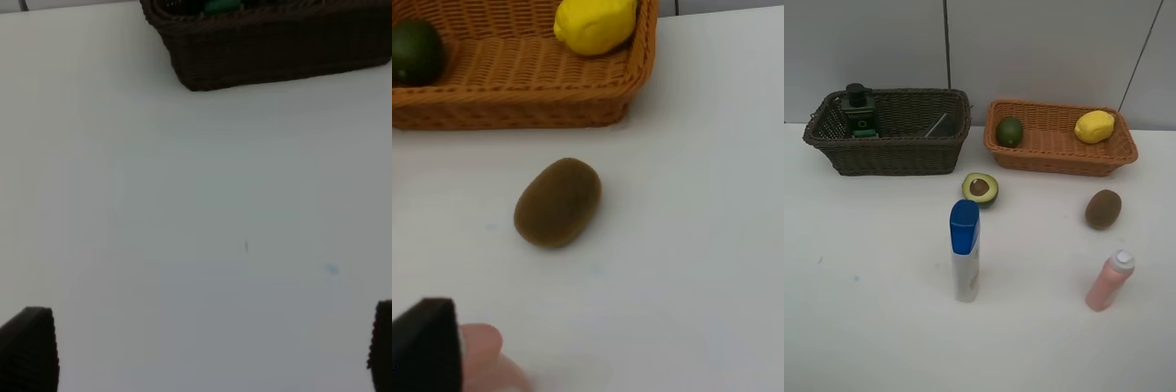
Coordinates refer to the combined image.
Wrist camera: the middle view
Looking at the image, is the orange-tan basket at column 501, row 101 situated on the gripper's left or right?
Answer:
Left
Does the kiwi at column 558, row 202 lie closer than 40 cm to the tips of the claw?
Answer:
Yes
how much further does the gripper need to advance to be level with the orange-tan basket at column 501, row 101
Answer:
397 mm
